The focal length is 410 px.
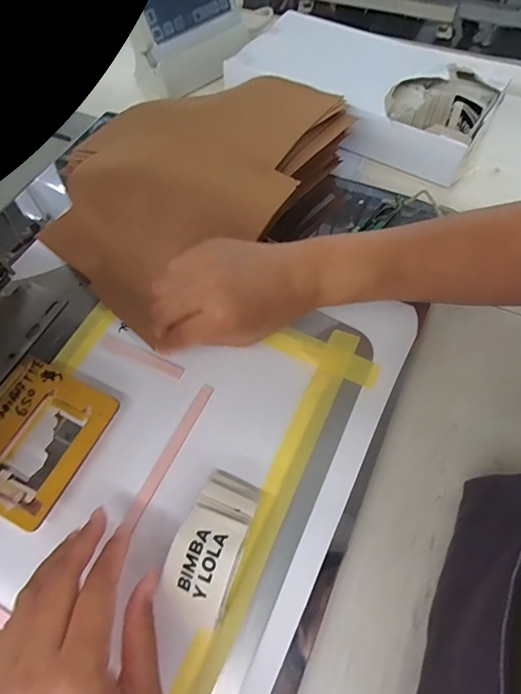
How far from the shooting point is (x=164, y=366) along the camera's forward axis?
0.357 m

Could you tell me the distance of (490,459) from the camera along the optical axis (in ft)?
1.071

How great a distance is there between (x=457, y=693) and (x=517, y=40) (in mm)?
2835

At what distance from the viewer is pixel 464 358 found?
0.365 metres

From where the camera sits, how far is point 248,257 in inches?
12.07

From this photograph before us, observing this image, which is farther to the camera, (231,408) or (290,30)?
(290,30)

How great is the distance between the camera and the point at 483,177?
0.476m

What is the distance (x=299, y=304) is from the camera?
31.3 centimetres

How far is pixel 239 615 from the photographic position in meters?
0.275

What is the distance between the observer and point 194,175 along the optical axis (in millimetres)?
383

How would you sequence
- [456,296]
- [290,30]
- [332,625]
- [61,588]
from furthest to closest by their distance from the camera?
1. [290,30]
2. [456,296]
3. [332,625]
4. [61,588]

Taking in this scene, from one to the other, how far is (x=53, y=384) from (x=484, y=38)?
9.116ft

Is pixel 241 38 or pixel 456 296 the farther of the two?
pixel 241 38

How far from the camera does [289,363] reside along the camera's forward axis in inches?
13.81

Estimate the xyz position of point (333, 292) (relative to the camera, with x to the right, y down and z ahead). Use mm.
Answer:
(56, -42, 317)

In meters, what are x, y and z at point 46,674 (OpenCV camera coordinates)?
(-0.098, 0.149, 0.188)

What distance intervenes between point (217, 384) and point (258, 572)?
0.142 meters

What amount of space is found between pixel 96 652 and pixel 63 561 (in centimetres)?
5.5

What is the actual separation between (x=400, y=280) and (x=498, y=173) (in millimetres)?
274

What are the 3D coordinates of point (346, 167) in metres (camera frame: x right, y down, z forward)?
(0.102, -0.214, 0.491)

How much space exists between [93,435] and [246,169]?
25.8 cm

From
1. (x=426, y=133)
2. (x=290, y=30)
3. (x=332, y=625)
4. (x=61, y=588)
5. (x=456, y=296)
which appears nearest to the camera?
(x=61, y=588)

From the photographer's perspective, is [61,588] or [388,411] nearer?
[61,588]
